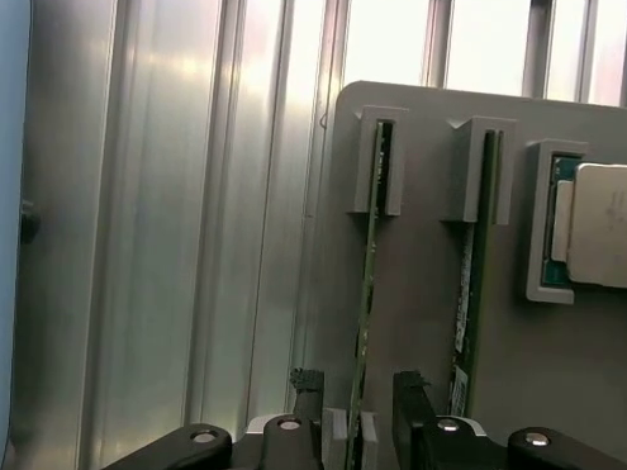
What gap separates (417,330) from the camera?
7.32 inches

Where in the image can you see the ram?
[370,262]

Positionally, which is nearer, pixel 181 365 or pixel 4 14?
pixel 4 14

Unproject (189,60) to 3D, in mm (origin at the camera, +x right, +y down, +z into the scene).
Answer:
(-48, -67, 194)

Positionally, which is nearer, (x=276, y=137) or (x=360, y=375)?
(x=360, y=375)

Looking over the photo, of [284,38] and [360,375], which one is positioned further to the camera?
[284,38]

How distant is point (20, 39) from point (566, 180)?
0.19m

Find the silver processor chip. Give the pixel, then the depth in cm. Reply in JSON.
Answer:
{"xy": [626, 223], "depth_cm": 16.9}

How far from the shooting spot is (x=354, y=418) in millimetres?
171

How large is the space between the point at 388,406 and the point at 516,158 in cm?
10.4

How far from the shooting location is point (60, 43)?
0.19 meters

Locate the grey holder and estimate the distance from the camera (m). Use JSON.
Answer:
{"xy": [423, 300], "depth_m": 0.186}

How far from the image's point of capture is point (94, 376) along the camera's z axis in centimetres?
19.9

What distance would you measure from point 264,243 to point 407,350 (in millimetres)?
68

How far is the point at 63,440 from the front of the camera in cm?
19.9

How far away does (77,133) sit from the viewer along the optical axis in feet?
0.64

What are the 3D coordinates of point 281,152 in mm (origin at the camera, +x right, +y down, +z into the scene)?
(-12, -32, 194)

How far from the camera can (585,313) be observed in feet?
0.60

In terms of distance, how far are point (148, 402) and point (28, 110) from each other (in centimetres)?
12.2

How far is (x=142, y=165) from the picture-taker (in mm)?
196
